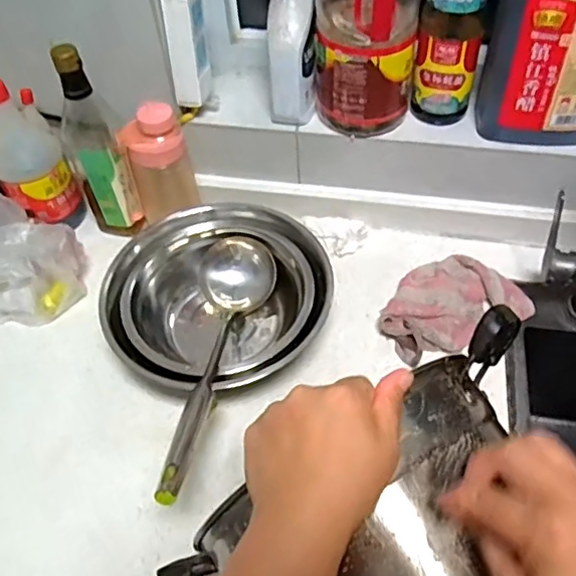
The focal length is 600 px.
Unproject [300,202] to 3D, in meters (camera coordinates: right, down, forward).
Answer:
(0.017, -0.115, 0.807)

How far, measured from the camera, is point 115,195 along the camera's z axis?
2.483 ft

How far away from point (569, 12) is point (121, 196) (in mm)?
539

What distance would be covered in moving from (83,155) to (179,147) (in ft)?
0.385

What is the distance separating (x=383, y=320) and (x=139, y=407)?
0.283 metres

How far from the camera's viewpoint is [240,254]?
71.4 cm

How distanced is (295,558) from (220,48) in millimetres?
649

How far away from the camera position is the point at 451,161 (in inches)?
29.88

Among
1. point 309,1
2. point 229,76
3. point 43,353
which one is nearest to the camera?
point 309,1

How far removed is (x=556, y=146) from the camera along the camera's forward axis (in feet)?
2.242

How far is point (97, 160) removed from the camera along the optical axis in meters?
0.726

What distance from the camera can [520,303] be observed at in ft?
2.318

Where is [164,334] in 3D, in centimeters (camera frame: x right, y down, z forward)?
(-13.8, 5.2, 69.0)

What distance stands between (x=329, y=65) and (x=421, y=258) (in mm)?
266

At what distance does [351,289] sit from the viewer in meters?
0.743

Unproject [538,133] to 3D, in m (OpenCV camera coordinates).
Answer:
(0.286, -0.177, 0.671)

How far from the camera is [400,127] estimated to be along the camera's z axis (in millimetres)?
732

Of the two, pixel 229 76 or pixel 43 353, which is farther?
pixel 229 76

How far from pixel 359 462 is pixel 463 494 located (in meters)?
0.062

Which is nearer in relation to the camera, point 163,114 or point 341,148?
point 163,114

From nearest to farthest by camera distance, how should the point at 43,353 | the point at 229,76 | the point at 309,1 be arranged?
the point at 309,1
the point at 43,353
the point at 229,76

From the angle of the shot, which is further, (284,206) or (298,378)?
(284,206)

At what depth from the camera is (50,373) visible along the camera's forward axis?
700 millimetres
